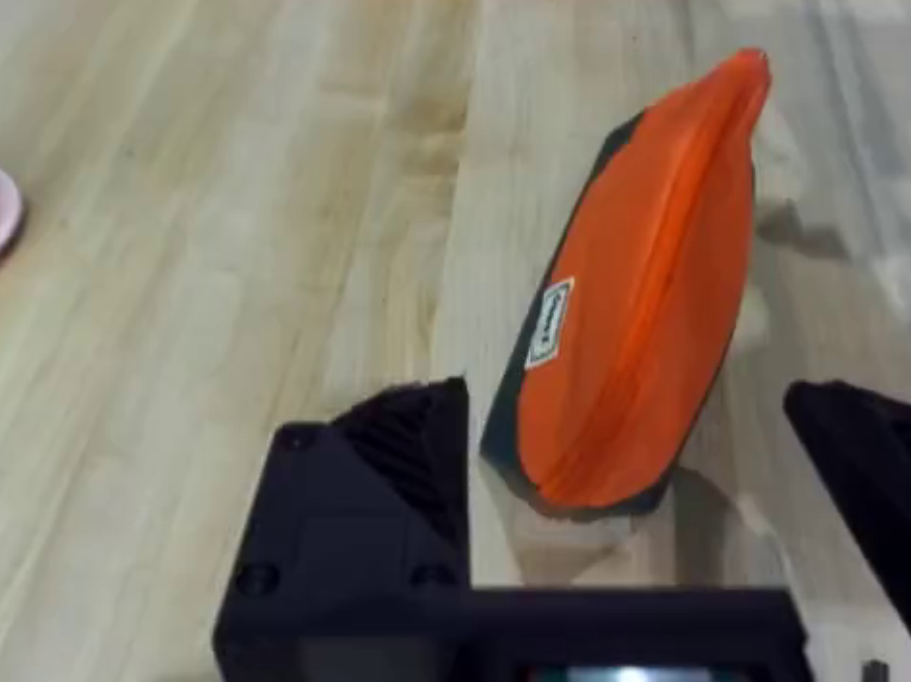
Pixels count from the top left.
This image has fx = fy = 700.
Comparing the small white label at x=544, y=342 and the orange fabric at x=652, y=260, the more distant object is the small white label.
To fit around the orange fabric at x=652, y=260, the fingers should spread 8.0 cm.
